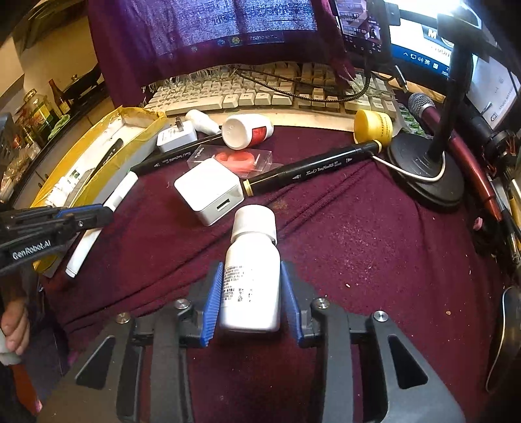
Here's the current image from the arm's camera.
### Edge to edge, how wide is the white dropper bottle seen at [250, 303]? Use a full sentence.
To grasp the white dropper bottle seen at [250, 303], the gripper must open about 3.1 cm.

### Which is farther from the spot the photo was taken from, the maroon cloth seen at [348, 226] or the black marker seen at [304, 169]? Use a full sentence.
Depth comparison of the maroon cloth seen at [348, 226] and the black marker seen at [304, 169]: the farther is the black marker.

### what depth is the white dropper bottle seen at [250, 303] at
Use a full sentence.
From where the picture was taken, the white dropper bottle seen at [250, 303] is about 9.2 cm away.

